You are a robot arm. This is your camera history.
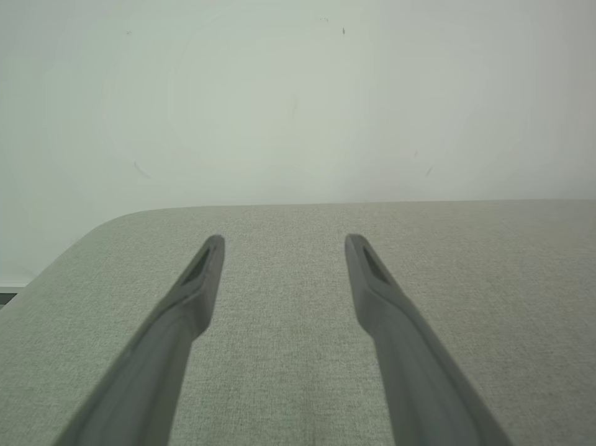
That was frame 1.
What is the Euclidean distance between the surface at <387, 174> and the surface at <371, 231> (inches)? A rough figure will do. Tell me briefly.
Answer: I get 11 in.
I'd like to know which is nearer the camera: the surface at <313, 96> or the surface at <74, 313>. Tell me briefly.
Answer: That would be the surface at <74, 313>.
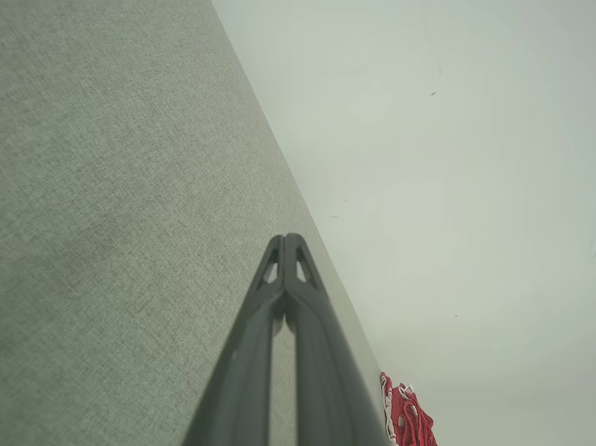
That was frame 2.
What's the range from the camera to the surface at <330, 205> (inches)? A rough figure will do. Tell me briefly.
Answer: That's 26 in.
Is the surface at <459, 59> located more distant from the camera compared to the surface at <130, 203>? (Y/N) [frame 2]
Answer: Y
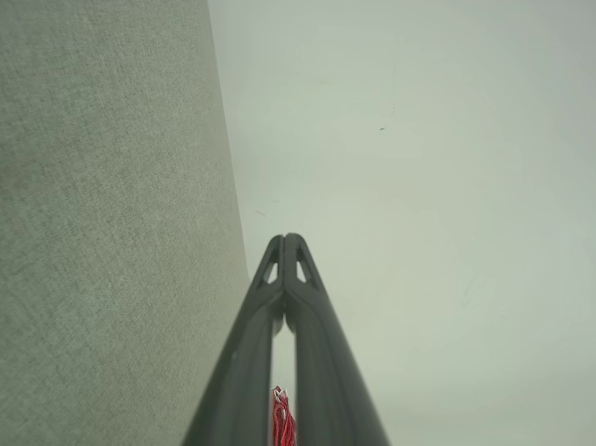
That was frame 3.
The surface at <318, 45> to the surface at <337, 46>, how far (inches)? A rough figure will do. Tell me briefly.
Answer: It's about 1 in.
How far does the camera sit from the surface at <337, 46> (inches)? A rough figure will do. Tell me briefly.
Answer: Close to 16 in.
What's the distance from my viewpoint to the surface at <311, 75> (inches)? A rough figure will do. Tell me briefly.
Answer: 16 in.
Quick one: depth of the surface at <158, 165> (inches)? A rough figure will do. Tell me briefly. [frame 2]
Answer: I'd estimate 8 in.
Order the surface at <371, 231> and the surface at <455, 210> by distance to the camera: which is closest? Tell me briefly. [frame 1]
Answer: The surface at <371, 231>.
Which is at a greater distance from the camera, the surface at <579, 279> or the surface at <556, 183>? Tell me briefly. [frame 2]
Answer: Farther: the surface at <579, 279>
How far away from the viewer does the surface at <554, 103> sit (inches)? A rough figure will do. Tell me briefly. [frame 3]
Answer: 17 in.
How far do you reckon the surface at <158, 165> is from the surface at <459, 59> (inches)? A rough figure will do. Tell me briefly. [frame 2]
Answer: Roughly 21 in in a straight line.
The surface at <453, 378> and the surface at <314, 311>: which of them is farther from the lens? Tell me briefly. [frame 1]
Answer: The surface at <314, 311>, it's more distant.
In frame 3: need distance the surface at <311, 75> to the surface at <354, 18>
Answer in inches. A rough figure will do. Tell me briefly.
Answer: About 4 in apart.
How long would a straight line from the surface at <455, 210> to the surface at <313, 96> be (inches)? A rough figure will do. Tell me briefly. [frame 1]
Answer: Somewhere around 12 in.
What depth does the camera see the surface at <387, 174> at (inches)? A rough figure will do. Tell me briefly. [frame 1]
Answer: It's about 25 in away.
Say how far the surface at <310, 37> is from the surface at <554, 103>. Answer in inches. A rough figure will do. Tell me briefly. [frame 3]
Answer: Somewhere around 14 in.
